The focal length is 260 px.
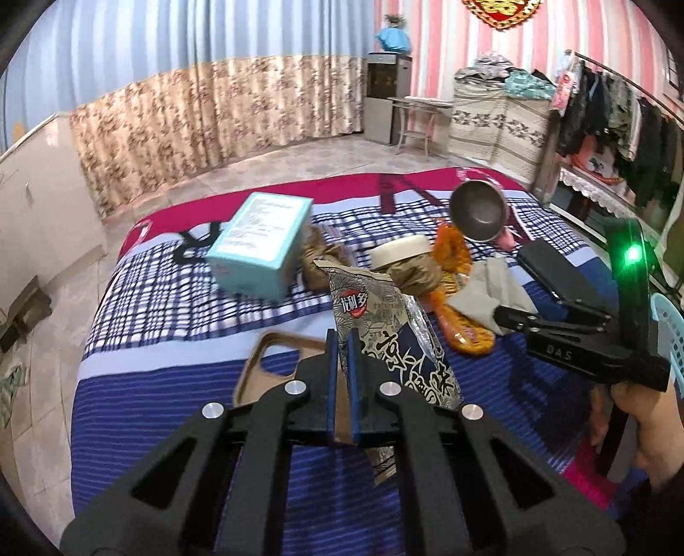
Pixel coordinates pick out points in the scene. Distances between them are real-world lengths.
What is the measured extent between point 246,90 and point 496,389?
2.443 m

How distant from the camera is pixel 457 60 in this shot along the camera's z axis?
1.729 m

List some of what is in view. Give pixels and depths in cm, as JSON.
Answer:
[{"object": "teal box", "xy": [261, 244], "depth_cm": 22.0}]

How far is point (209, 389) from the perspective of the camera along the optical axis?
6.47 inches

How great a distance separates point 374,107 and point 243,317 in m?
2.821

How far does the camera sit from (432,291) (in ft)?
0.715

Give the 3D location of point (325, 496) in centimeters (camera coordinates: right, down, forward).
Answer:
(-1.0, 13.7, 11.8)

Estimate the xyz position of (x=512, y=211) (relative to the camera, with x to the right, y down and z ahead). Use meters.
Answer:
(0.286, -0.101, 0.367)

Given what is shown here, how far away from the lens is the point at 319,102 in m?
2.250

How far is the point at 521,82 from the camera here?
1156mm

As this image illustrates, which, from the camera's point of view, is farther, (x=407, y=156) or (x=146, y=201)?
(x=407, y=156)

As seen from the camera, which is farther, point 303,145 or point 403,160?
point 303,145

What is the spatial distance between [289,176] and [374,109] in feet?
4.583

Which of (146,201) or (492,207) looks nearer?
(492,207)

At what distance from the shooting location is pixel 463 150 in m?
1.813

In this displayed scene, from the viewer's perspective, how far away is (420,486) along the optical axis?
3.9 cm

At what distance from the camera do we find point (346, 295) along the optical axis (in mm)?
136

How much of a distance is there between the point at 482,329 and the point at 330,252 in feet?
0.525
